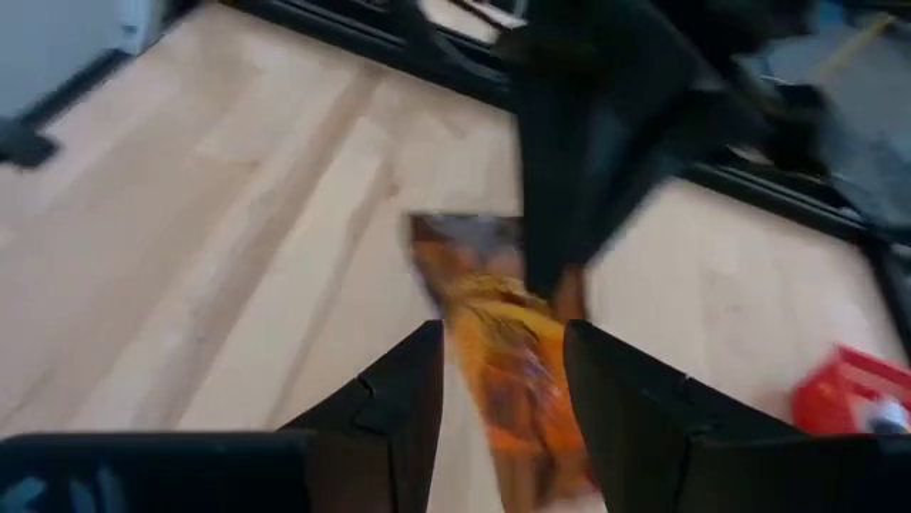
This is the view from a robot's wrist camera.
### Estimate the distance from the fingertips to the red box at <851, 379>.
36.3 cm

